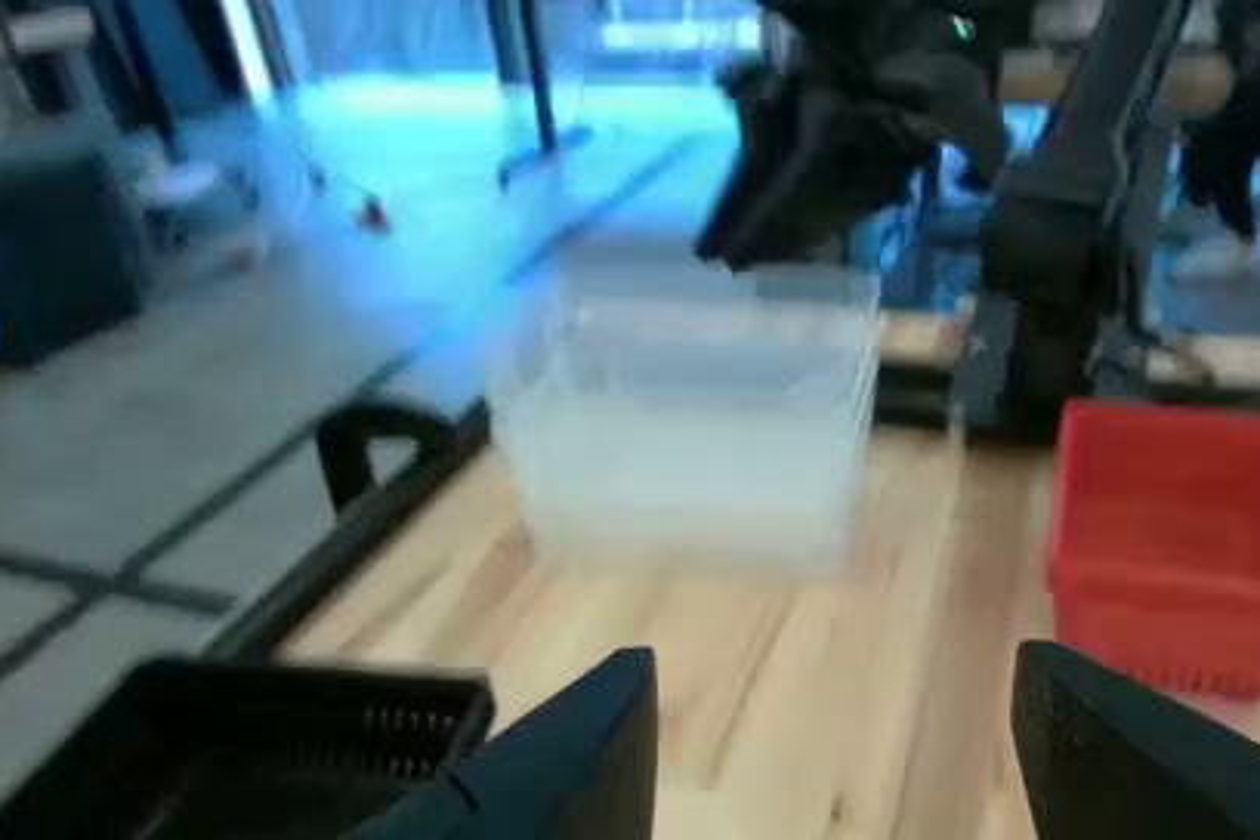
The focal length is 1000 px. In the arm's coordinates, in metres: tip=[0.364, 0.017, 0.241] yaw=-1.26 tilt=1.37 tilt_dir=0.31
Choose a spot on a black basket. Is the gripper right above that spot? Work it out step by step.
Black basket: at (226, 764)
Where the gripper would land: below the picture
Offset right in the picture ≈ -0.235 m
Offset up in the picture ≈ 0.221 m
Picture right, in the arm's axes = (cos(yaw), sin(yaw)) = (cos(-1.26), sin(-1.26)) = (0.306, -0.952)
Picture up, in the arm's axes = (-sin(yaw), cos(yaw)) = (0.952, 0.306)
Move = offset right × picture right + offset up × picture up = -0.235 × (0.306, -0.952) + 0.221 × (0.952, 0.306) = (0.138, 0.291) m
Goal = tip + move = (0.364, 0.017) + (0.138, 0.291) = (0.502, 0.308) m
Length of the move = √(0.138² + 0.291²) = 0.322 m
Lined up (within 0.02 m)? 0.322 ≥ 0.02, so no
